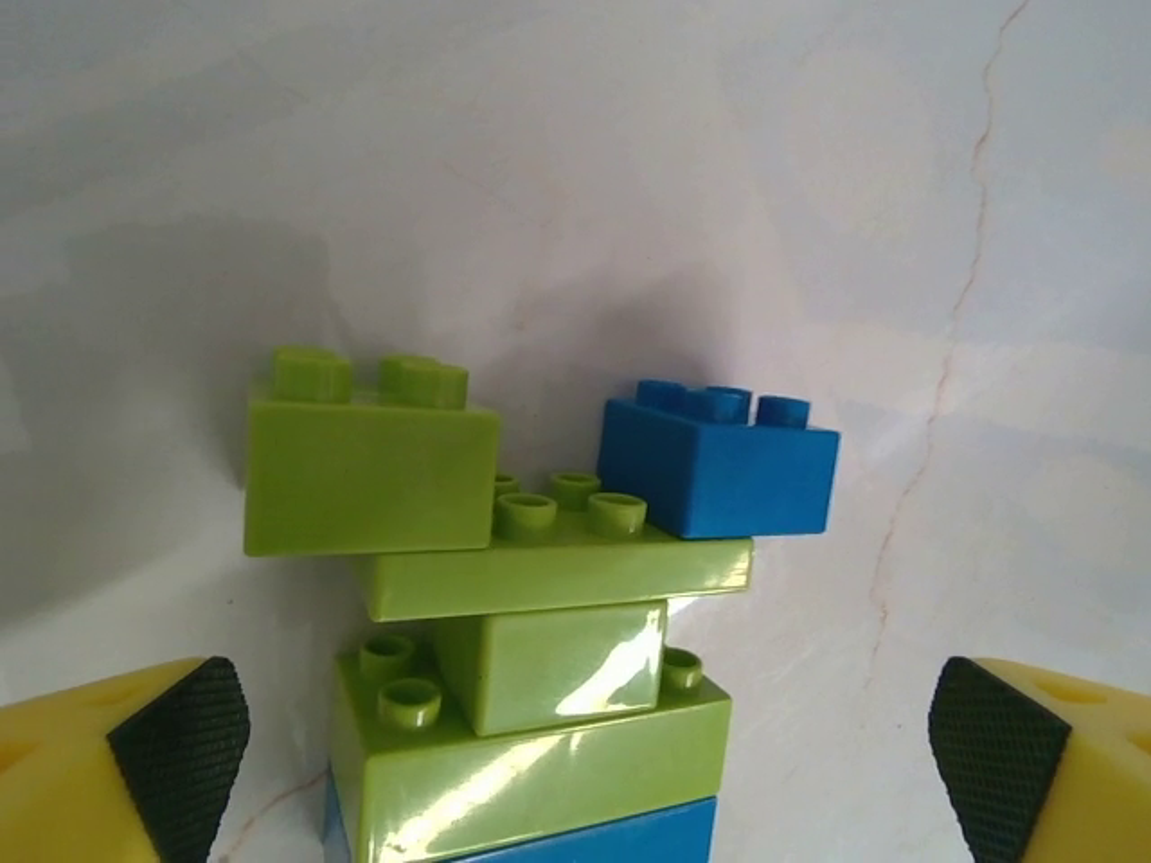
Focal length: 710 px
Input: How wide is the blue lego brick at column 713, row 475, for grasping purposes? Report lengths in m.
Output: 0.025 meters
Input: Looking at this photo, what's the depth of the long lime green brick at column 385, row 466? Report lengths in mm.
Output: 90 millimeters
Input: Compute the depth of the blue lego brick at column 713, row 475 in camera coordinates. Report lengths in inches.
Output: 4.4 inches
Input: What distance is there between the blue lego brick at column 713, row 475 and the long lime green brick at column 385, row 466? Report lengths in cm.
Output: 5.1 centimeters
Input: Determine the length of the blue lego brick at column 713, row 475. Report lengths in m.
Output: 0.042 meters
